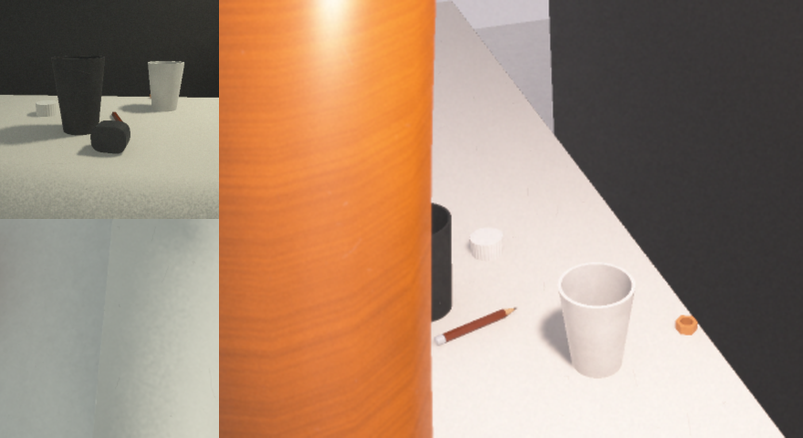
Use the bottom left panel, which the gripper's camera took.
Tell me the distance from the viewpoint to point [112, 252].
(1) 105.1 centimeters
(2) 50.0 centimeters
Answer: 2
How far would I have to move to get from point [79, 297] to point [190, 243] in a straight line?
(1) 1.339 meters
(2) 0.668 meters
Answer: 1
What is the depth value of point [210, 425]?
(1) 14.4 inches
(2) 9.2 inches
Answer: 1
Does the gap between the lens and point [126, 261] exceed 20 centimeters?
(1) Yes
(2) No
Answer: 1
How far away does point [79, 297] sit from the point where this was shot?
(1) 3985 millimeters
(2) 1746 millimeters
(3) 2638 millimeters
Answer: 2
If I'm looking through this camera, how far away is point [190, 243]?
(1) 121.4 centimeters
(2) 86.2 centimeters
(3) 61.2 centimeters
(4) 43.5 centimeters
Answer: 4
